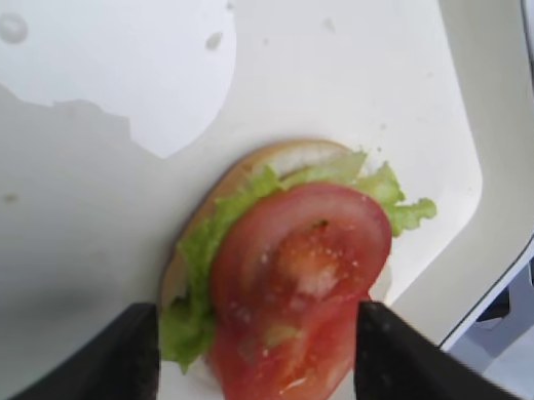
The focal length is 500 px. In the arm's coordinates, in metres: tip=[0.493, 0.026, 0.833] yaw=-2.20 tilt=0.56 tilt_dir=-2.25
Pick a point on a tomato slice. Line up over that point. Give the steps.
Tomato slice: at (299, 298)
Where the gripper would land: (218, 301)
Error right in the image ≈ 0.024 m
Error up in the image ≈ -0.005 m
Image right, in the arm's axes = (cos(yaw), sin(yaw)) = (cos(-2.20), sin(-2.20)) = (-0.589, -0.808)
Image up, in the arm's axes = (-sin(yaw), cos(yaw)) = (0.808, -0.589)
Move = error right · image right + error up · image up = 0.024 · (-0.589, -0.808) + (-0.005) · (0.808, -0.589) = (-0.018, -0.016) m
Goal = tip + move = (0.493, 0.026) + (-0.018, -0.016) = (0.475, 0.010) m
Distance to move = √((-0.018)² + (-0.016)²) = 0.024 m
Lined up before moving (within 0.02 m)? 0.024 ≥ 0.02, so no
